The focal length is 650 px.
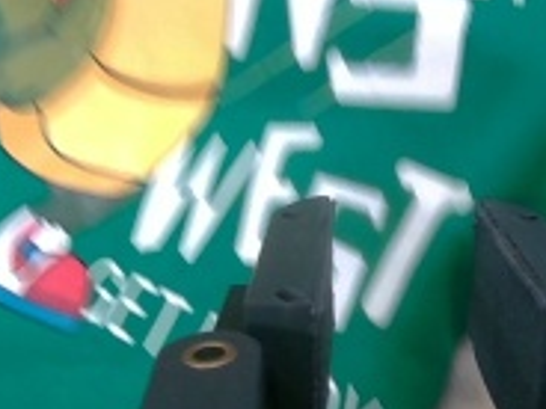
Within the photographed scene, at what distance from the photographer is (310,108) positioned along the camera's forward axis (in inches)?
6.28

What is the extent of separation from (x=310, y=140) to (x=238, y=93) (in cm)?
2.5

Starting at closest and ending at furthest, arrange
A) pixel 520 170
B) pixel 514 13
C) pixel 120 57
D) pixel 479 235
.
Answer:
pixel 479 235 < pixel 520 170 < pixel 514 13 < pixel 120 57

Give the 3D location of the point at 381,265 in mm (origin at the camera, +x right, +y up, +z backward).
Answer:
(23, -13, -132)

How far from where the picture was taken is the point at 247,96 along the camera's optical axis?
16.7 centimetres

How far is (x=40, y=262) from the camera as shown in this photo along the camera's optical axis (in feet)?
0.537

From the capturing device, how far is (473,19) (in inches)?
6.08

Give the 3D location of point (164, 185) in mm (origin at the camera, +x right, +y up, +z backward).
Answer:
(-26, 5, -162)

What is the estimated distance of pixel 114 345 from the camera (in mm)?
150

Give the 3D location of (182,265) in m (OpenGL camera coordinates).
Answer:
(-0.020, -0.014, -0.153)

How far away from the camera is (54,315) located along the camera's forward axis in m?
0.157

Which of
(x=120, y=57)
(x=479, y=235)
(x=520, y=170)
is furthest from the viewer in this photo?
(x=120, y=57)

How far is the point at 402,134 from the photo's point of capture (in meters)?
0.149

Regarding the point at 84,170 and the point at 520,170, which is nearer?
the point at 520,170

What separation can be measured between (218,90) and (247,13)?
0.024 m

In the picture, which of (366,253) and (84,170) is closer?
(366,253)

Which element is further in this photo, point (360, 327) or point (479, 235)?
point (360, 327)

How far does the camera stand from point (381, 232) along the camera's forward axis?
0.136 m

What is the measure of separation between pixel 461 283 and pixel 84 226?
0.093m

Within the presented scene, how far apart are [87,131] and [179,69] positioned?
0.096 feet

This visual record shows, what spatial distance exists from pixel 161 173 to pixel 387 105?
0.191 ft

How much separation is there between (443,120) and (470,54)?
0.021 metres

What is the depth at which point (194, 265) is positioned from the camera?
152 mm
